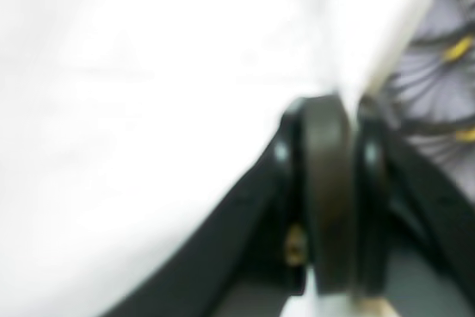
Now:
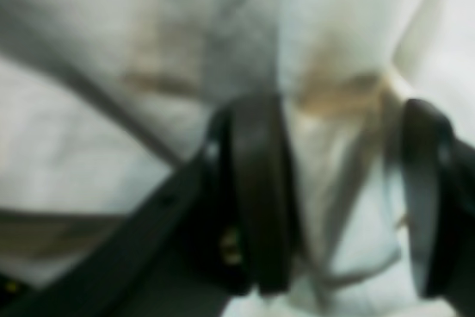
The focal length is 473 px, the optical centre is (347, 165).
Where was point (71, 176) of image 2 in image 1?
out of view
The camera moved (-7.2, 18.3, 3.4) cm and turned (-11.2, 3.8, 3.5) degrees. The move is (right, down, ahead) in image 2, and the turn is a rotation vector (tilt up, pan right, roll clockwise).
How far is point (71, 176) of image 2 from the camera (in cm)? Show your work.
In image 1: out of view, so can't triangulate
Depth ≈ 10.9 cm
